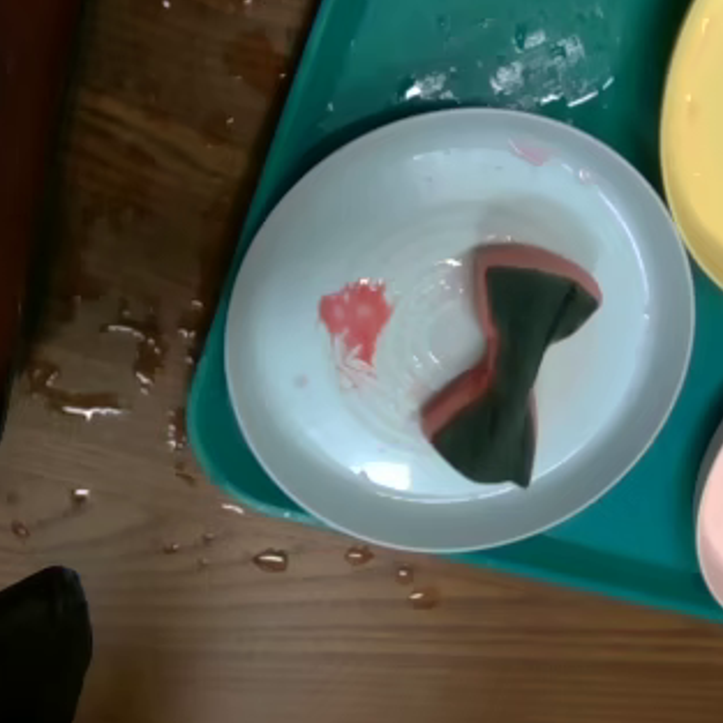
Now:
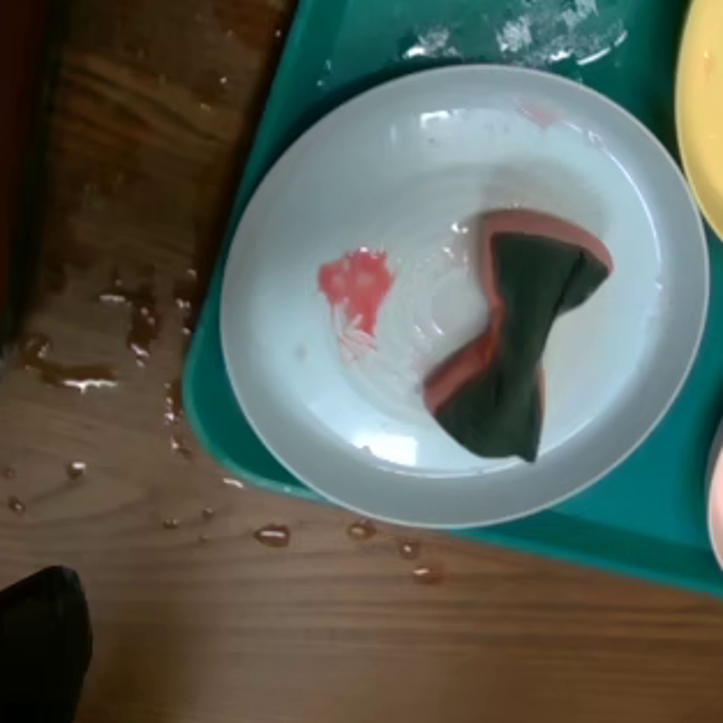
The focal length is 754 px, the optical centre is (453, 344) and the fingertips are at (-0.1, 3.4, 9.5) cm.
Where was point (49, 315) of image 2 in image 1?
[57, 345]
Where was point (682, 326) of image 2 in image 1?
[669, 356]
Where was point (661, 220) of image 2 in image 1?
[648, 254]
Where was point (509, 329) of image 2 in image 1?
[504, 358]
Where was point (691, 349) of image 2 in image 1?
[678, 378]
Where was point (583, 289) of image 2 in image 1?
[574, 320]
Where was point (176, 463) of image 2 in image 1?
[178, 488]
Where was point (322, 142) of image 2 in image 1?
[324, 180]
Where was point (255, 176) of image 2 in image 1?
[260, 213]
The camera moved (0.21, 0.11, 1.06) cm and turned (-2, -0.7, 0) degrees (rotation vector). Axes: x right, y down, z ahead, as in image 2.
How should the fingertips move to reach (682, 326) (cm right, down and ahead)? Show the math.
In image 1: (669, 356)
Lens distortion: small
With the camera's turn undone = (669, 356) rotated by (2, 0.7, 0) degrees = (679, 330)
Shift in y = 330 − 326 = 4 px, too small to triangulate
Depth by eye ≈ 30.7 cm
Right of the camera = (x − centre x) × depth / focal length = (682 − 453) × 30.7 / 754 = 9.3 cm
Down from the camera = (y − centre y) × depth / focal length = (326 − 344) × 30.7 / 754 = -0.7 cm
Offset = (right, down, depth) − fingertips = (9.3, -0.7, 30.7) − (-0.1, 3.4, 9.5) = (9.4, -4.1, 21.2) cm
Is that point where the fingertips would close? no
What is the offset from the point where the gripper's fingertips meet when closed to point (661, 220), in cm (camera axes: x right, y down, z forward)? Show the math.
In image 1: (648, 254)
Lens distortion: small
With the camera's turn undone = (648, 254) rotated by (2, 0.7, 0) degrees = (659, 227)
Shift in y = 227 − 220 = 7 px, too small to triangulate
Depth by eye ≈ 28.9 cm
Right of the camera = (x − centre x) × depth / focal length = (661 − 453) × 28.9 / 754 = 8.0 cm
Down from the camera = (y − centre y) × depth / focal length = (220 − 344) × 28.9 / 754 = -4.8 cm
Offset = (right, down, depth) − fingertips = (8.0, -4.8, 28.9) − (-0.1, 3.4, 9.5) = (8.1, -8.2, 19.4) cm
Is that point where the fingertips would close? no
